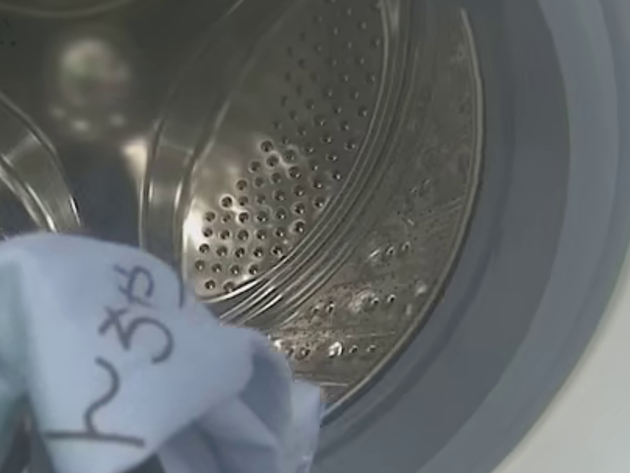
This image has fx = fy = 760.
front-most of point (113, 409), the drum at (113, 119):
point (113, 409)
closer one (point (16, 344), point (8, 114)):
point (16, 344)
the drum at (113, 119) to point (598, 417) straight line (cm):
38.6
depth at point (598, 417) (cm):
33.2
